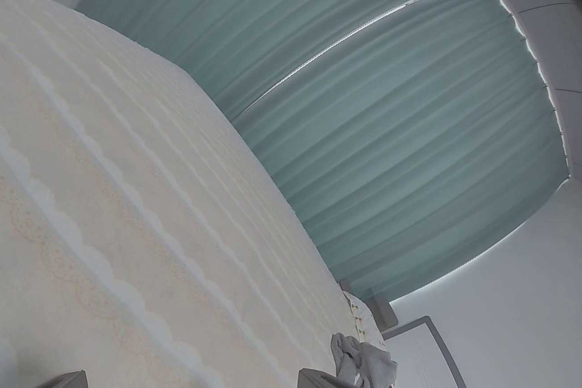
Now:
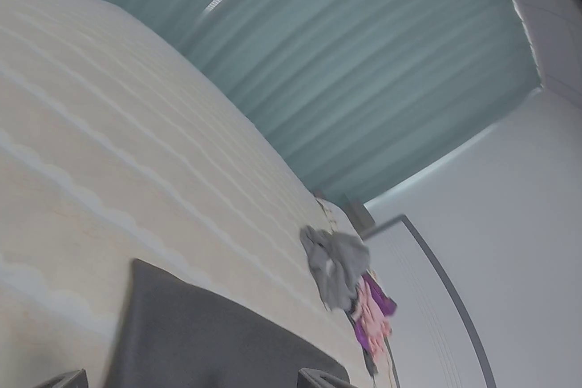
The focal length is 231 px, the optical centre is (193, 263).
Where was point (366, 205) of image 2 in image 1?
[392, 303]
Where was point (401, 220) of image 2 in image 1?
[425, 321]
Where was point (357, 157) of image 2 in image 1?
[388, 253]
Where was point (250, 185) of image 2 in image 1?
[294, 291]
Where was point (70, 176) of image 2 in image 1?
[141, 300]
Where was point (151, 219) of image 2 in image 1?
[213, 353]
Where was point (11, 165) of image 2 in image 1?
[78, 280]
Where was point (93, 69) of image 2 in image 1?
[169, 150]
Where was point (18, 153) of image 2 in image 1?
[87, 262]
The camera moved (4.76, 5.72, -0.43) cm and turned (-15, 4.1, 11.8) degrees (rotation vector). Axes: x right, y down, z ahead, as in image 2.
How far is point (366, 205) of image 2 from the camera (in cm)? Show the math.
Same point in image 1: (392, 303)
Lens distortion: too large to triangulate
Depth by eye ≈ 149.2 cm
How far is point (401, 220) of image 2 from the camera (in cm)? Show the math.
Same point in image 1: (425, 321)
Lens distortion: too large to triangulate
Depth by eye ≈ 116.5 cm
